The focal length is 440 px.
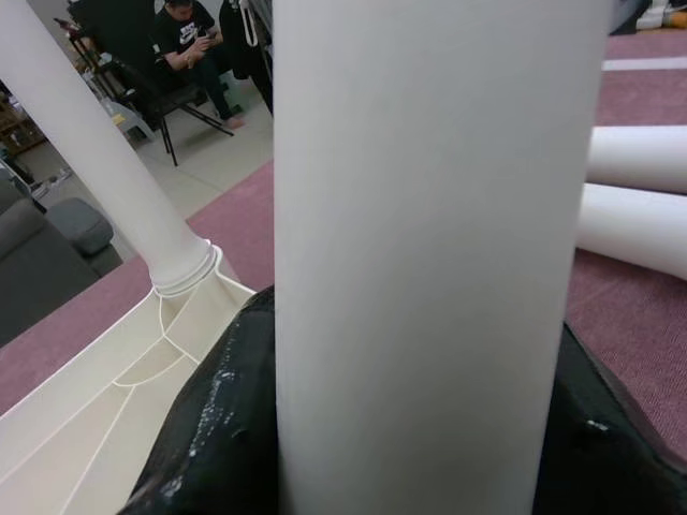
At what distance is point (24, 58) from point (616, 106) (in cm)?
42.2

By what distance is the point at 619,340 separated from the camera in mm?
217

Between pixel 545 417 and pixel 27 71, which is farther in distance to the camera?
pixel 27 71

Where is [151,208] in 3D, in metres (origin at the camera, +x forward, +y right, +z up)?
(0.267, -0.120, 0.030)

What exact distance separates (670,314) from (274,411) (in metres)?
0.234

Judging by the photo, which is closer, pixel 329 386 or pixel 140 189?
pixel 329 386

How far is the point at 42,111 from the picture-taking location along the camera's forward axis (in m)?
0.236

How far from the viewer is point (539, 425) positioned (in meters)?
0.058

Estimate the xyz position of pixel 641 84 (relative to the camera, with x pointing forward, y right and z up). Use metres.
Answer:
(0.383, 0.258, 0.153)

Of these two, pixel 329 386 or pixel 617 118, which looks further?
pixel 617 118

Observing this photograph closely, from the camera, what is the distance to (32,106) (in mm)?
235

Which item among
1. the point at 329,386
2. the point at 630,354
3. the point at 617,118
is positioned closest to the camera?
the point at 329,386

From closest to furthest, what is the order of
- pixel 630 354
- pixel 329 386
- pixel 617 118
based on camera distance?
pixel 329 386
pixel 630 354
pixel 617 118

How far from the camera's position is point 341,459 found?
55 millimetres

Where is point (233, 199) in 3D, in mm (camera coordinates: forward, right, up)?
(523, -137, 70)

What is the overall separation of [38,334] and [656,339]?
1.762ft

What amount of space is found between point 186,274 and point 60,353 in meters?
0.235

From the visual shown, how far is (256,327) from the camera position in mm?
66

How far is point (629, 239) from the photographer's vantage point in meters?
0.236

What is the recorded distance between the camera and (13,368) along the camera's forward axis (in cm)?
42.7

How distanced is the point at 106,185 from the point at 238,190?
283 mm

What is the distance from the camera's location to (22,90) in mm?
230
